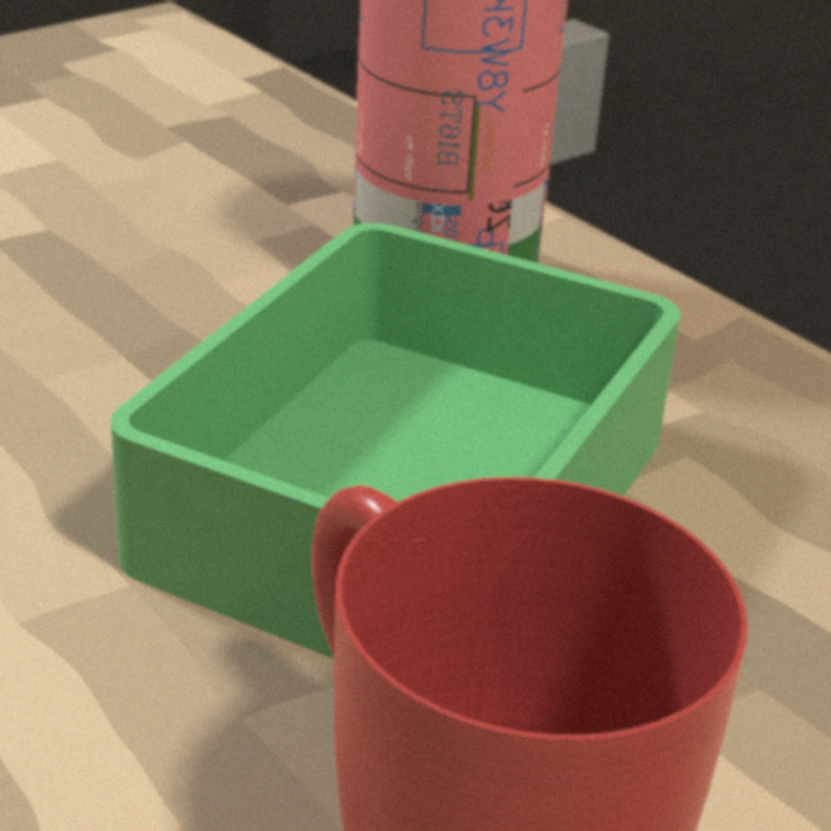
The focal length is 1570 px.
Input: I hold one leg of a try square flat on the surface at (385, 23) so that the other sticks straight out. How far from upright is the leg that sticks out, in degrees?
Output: 90°.
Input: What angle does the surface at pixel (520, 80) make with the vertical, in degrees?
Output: 0°.
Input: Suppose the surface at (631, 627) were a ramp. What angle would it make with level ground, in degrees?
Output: 88°.
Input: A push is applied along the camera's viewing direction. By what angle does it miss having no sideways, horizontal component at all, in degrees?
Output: 57°.
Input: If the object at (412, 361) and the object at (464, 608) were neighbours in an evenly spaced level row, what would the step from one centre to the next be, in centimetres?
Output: 14.3 cm.
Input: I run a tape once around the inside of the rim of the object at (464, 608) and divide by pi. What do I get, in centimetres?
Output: 7.4 cm.
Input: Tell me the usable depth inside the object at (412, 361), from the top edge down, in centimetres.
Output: 4.1 cm.
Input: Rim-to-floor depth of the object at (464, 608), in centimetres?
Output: 7.6 cm.
